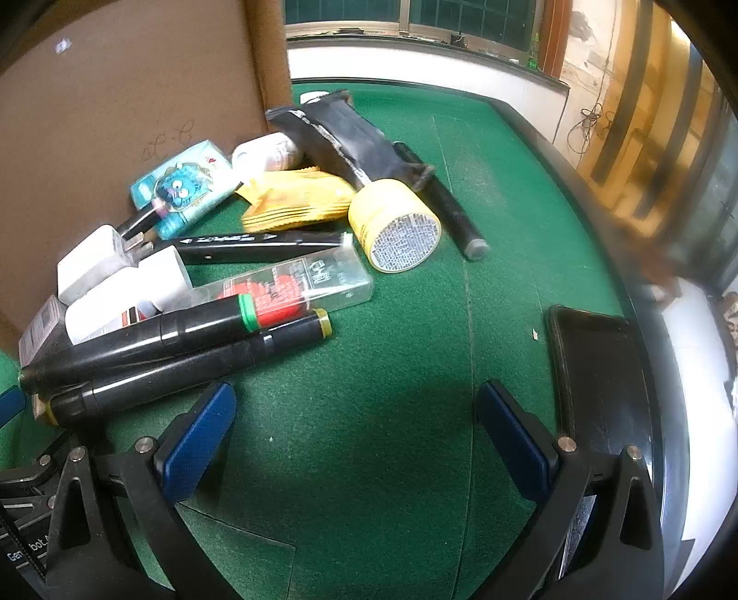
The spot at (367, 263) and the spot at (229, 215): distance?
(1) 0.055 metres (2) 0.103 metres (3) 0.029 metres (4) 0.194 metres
2
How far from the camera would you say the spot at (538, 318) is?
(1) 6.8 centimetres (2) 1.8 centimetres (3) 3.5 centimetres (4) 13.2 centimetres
4
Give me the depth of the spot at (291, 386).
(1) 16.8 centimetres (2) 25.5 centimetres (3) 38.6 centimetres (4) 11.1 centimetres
4
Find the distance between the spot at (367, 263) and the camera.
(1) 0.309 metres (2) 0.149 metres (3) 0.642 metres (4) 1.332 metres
2
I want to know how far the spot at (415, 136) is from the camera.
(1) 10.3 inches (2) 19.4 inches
1
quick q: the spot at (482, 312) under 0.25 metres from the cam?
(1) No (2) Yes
2
